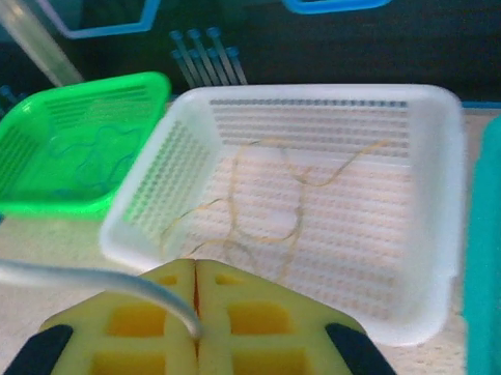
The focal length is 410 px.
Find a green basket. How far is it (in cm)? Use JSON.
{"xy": [57, 157], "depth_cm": 78.9}
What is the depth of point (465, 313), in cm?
27.9
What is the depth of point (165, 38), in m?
0.690
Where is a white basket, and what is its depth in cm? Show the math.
Location: (374, 253)
Endpoints: (150, 137), (460, 230)
Size in the image = √((460 - 150)² + (230 - 137)²) = 324 px
Physical size ≈ 35.8 cm
Distance = focal length · physical size / size in the image = 410 · 35.8 / 324 = 45.3 cm
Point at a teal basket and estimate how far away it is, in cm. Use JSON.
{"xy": [493, 287], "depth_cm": 28.5}
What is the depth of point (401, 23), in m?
0.482
